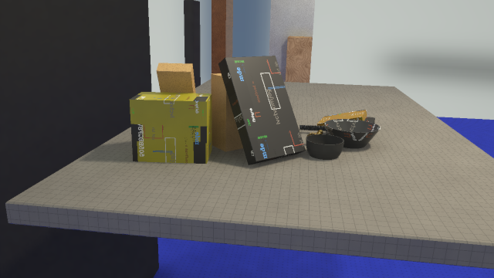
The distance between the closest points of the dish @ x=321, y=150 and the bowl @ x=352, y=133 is 14 millimeters.
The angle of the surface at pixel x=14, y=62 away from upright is 0 degrees.
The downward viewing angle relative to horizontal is 16 degrees.
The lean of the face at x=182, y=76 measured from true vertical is 30 degrees.
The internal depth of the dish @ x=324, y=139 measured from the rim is 24 millimeters.
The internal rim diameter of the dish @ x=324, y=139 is 60 millimeters.
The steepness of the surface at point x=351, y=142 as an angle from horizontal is 57 degrees.
